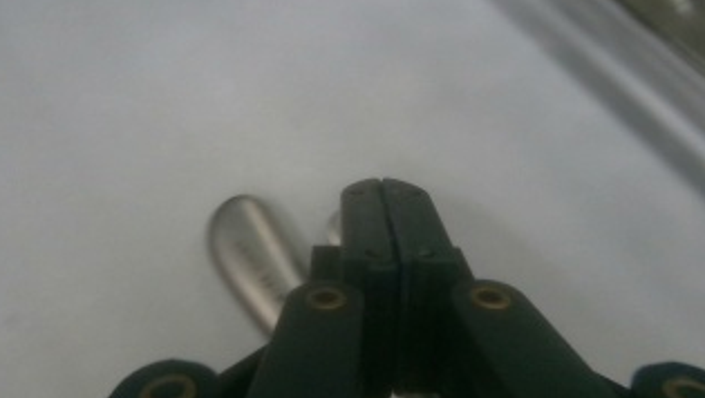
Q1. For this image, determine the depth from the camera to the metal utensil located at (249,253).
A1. 10.3 cm or so.

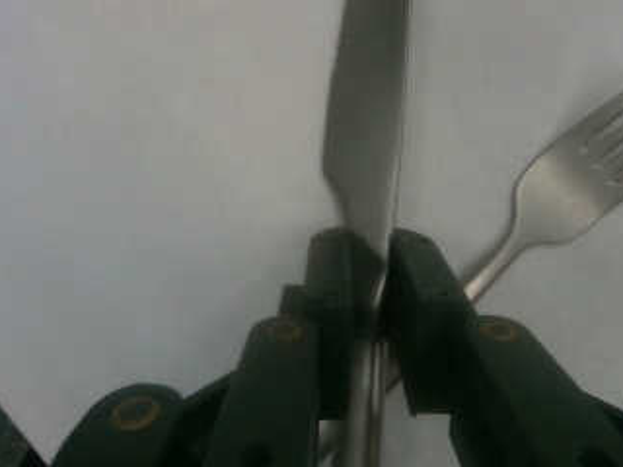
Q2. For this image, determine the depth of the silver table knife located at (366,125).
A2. 9.5 cm or so.

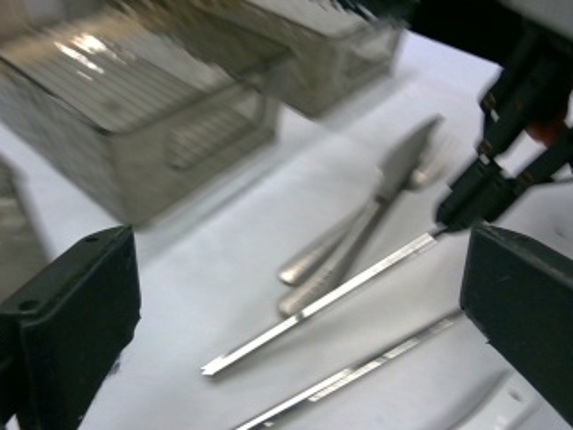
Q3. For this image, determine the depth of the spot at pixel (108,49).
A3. 39.7 cm or so.

